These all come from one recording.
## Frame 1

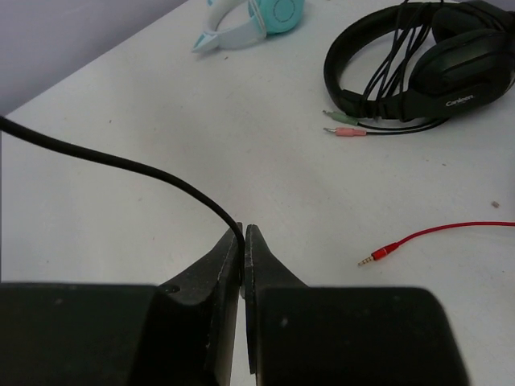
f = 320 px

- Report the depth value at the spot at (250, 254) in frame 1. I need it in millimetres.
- about 104mm
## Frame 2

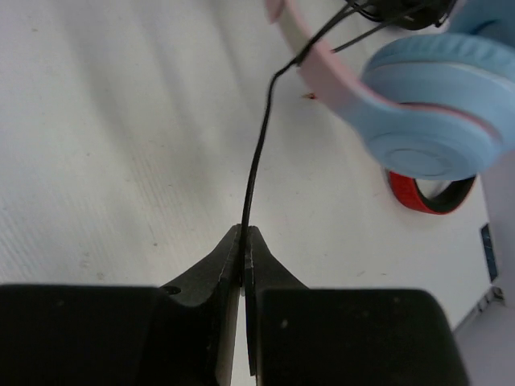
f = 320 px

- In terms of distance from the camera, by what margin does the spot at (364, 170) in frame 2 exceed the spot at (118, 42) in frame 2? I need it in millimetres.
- about 146mm
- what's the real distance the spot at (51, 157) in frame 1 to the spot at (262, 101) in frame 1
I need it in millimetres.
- about 366mm
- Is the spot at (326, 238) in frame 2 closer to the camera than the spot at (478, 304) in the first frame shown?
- no
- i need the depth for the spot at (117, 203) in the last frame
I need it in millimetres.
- about 255mm
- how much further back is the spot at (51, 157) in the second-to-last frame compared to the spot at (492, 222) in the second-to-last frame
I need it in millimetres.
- about 273mm
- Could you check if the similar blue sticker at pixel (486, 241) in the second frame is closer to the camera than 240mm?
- no
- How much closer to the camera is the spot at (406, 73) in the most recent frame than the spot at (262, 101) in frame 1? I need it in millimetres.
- 275mm
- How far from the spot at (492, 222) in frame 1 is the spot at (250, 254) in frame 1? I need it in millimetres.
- about 233mm
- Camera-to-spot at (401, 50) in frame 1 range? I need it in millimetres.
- about 370mm
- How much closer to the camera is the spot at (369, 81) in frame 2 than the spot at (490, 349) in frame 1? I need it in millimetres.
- 45mm
